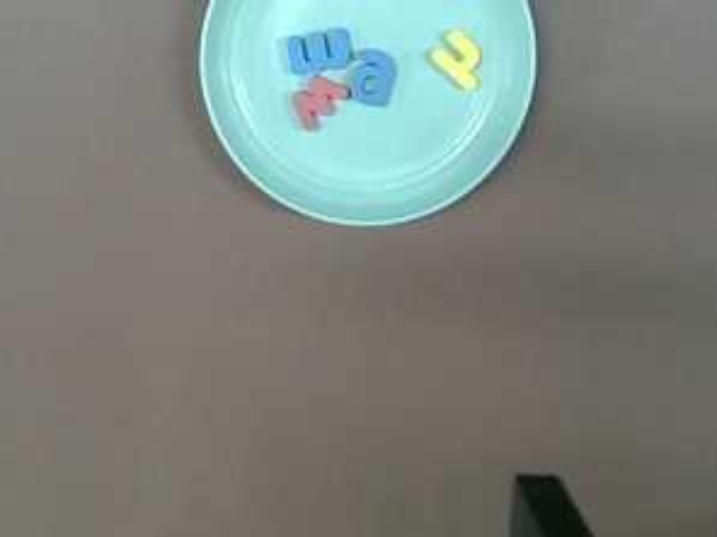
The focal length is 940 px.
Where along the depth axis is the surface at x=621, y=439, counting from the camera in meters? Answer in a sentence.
In camera coordinates, the surface at x=621, y=439 has a depth of 0.662 m.
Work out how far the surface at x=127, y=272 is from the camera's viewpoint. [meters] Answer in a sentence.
From the lens, the surface at x=127, y=272 is about 0.608 m away.
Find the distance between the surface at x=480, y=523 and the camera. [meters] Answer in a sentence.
The camera sees the surface at x=480, y=523 at a depth of 0.677 m.
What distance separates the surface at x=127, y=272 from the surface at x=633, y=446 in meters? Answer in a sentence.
A string stretched from the surface at x=127, y=272 to the surface at x=633, y=446 would measure 0.360 m.
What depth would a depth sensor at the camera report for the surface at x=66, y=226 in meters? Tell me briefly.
The surface at x=66, y=226 is at a depth of 0.597 m.
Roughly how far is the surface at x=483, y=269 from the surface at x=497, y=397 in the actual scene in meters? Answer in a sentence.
A straight line from the surface at x=483, y=269 to the surface at x=497, y=397 would be 0.091 m long.
